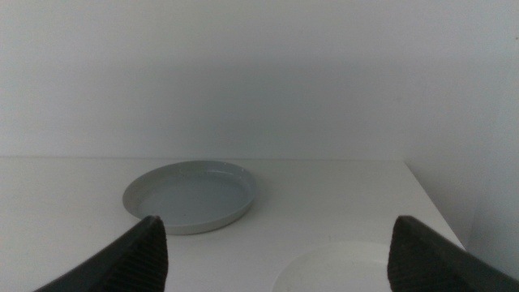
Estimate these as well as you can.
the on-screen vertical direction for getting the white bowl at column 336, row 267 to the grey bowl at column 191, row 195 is up
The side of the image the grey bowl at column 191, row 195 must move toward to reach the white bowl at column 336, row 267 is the right.
